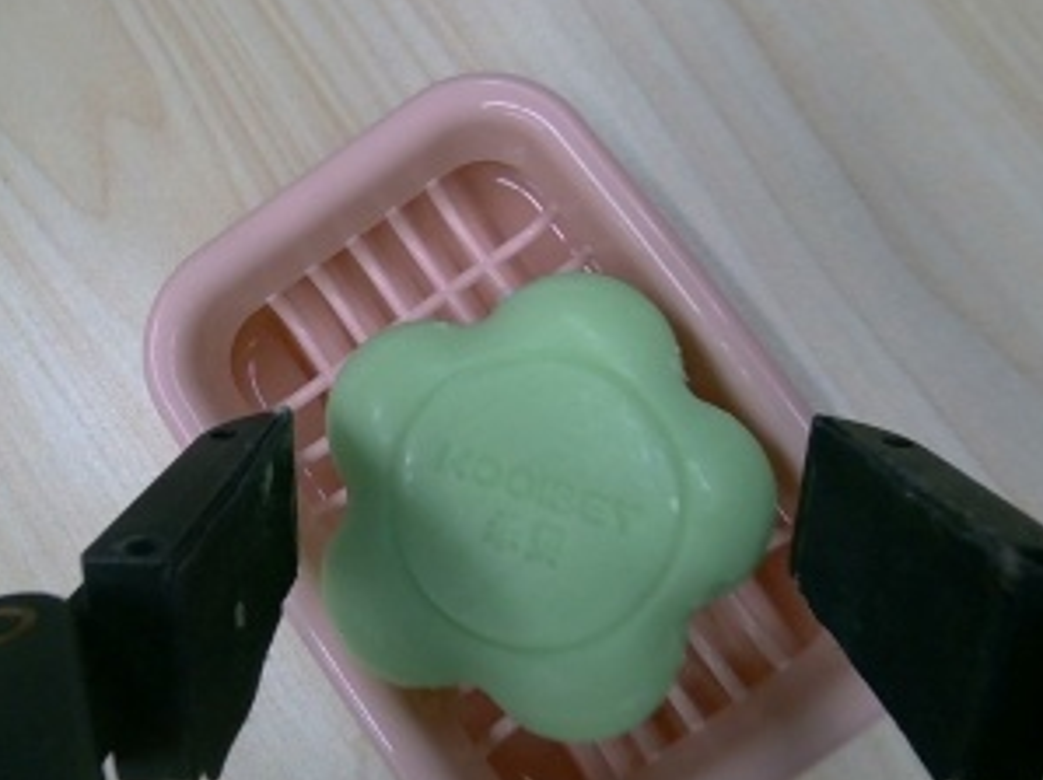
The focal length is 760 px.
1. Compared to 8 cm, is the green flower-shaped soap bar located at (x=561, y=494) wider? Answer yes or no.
no
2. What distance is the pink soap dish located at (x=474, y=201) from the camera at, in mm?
135 mm
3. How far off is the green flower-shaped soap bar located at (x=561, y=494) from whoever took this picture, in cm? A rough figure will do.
10 cm
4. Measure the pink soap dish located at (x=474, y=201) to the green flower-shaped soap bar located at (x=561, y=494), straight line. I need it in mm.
61 mm
